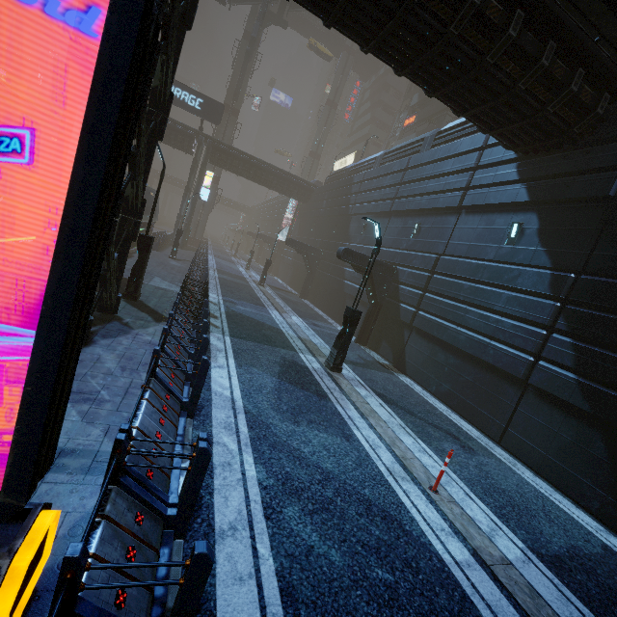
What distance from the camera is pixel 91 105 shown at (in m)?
1.69

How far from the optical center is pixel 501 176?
41.7 feet

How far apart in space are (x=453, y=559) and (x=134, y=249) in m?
32.3

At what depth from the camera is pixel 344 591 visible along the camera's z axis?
3768 millimetres

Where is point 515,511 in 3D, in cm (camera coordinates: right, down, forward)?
(454, 445, 677)

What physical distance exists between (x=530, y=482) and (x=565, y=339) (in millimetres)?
4168

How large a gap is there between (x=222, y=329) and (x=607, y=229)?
1288 centimetres

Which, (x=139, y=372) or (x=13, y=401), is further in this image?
(x=139, y=372)

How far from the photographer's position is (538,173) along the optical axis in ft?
37.0

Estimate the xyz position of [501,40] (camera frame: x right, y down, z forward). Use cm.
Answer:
(497, -687, 793)

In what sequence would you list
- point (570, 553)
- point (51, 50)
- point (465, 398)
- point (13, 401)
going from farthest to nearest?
1. point (51, 50)
2. point (465, 398)
3. point (570, 553)
4. point (13, 401)

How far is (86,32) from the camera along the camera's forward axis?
5742 mm

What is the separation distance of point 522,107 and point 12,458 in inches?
526

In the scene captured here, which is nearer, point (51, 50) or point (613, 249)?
point (613, 249)

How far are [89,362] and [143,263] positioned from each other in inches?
219

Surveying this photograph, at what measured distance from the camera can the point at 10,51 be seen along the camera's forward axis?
85.9 ft

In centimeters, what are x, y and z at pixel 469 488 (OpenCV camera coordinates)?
(368, 410, 704)

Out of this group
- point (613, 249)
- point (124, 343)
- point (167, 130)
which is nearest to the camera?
point (124, 343)

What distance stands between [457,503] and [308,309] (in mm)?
18385

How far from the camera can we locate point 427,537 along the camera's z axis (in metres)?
5.11

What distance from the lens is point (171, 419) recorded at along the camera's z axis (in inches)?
201

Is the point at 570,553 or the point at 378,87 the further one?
the point at 378,87

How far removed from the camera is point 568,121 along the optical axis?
977 cm
